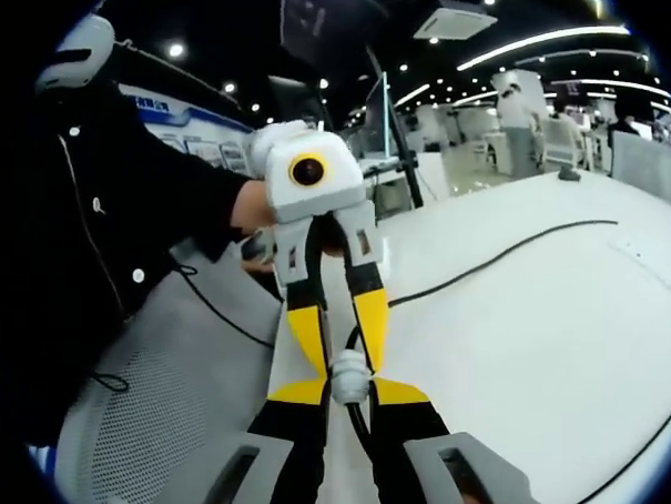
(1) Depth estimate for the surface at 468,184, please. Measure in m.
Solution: Maybe 2.992 m.
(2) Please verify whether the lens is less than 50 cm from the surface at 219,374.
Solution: Yes
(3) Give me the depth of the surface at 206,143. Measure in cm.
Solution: Estimated at 295.9 cm.
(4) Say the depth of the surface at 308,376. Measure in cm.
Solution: The surface at 308,376 sits about 23.5 cm away.
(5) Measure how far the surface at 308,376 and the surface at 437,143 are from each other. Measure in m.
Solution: That's roughly 5.848 m.
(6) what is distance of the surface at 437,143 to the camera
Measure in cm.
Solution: That's 479.4 cm.
